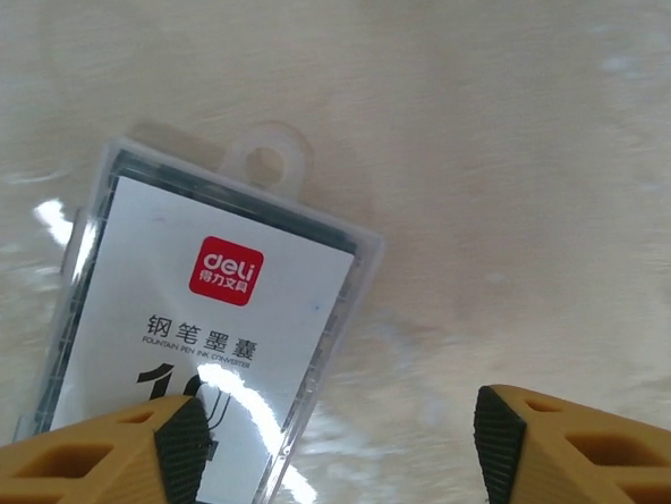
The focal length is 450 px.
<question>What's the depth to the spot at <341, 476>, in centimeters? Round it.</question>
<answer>Estimated at 11 cm.</answer>
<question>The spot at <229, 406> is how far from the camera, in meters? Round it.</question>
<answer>0.09 m.</answer>
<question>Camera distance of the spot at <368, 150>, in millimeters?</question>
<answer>Roughly 92 mm from the viewpoint.</answer>
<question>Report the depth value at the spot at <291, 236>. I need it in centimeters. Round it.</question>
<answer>It's about 9 cm away.</answer>
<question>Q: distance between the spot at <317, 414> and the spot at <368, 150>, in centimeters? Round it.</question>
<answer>Looks like 6 cm.</answer>
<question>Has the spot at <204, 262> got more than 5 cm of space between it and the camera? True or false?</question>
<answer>true</answer>
